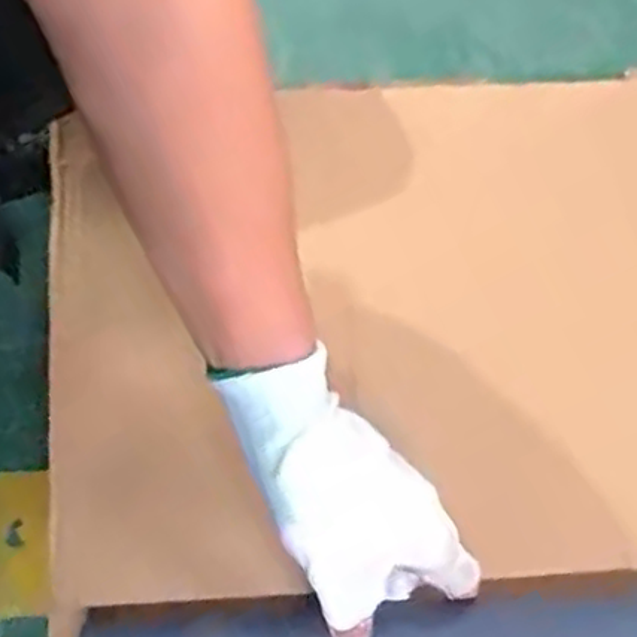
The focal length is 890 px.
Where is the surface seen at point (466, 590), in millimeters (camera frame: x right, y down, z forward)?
(71, 132, 428)

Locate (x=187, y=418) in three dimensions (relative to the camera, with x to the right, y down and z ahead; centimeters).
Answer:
(-7.1, 5.4, 47.3)

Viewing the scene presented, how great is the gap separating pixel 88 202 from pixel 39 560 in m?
0.231

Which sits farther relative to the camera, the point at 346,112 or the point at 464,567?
the point at 346,112

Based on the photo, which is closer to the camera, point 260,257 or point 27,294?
point 260,257

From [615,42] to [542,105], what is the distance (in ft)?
0.789

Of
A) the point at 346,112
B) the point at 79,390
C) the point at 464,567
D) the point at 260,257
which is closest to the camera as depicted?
the point at 260,257

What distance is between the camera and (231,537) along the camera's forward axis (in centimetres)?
45.1

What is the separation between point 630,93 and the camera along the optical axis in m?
0.657

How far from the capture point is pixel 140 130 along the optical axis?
1.168 feet

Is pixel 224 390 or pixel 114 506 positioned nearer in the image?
pixel 224 390

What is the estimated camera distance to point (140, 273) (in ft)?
1.691

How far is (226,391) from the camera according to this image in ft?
1.219

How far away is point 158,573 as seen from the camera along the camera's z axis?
17.36 inches

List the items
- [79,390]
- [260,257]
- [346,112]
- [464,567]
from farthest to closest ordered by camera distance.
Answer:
1. [346,112]
2. [79,390]
3. [464,567]
4. [260,257]

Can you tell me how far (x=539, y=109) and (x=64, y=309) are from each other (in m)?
0.340

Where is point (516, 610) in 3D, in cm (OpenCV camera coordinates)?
(10.0, 15.0, 45.2)

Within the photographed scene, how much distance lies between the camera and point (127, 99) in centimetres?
35.4

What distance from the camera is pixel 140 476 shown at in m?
0.462

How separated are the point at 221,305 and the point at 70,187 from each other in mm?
229

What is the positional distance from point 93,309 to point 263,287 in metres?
0.183

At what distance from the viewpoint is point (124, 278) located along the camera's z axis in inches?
20.33
